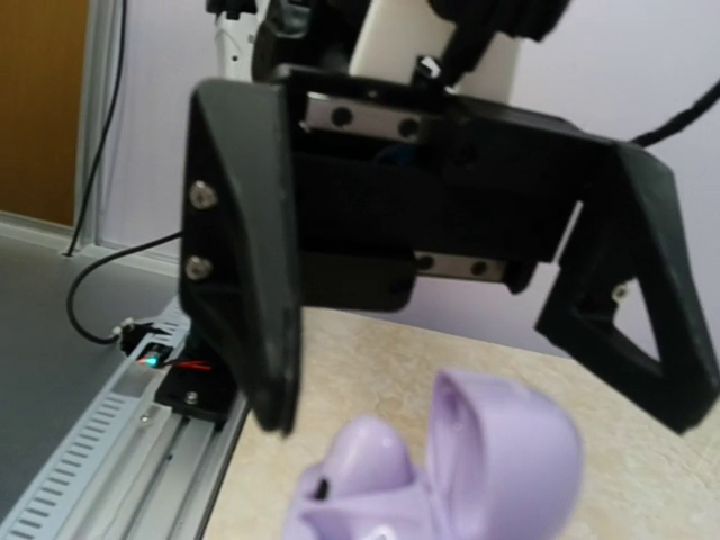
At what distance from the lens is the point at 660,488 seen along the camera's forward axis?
52.0 centimetres

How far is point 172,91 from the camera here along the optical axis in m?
0.701

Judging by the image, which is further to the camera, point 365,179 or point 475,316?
point 475,316

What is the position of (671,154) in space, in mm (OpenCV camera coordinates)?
(418, -153, 692)

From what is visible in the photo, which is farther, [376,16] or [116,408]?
[116,408]

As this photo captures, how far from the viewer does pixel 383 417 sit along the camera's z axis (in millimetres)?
551

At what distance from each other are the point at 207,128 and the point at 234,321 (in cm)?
4.4

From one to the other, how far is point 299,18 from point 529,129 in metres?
0.165

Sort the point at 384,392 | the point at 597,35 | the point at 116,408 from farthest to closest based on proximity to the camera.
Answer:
the point at 597,35 → the point at 384,392 → the point at 116,408

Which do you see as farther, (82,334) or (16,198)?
(16,198)

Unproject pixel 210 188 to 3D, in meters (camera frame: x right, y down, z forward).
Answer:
(-0.034, -0.019, 0.133)

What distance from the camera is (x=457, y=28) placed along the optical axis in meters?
0.143

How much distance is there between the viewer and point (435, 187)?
16.9 centimetres

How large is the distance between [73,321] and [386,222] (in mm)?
463

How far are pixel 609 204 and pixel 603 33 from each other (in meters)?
0.601

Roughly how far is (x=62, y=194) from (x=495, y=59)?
2.795 feet

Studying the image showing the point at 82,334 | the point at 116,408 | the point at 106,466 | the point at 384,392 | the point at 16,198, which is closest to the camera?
the point at 106,466

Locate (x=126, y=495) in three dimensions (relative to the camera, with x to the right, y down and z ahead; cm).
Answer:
(-16.8, 16.6, 38.9)

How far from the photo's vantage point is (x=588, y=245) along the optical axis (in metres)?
0.167

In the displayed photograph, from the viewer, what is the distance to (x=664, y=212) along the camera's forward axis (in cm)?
14.4

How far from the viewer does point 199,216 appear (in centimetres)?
13.8

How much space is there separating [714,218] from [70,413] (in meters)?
0.817

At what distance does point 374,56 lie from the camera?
158 mm
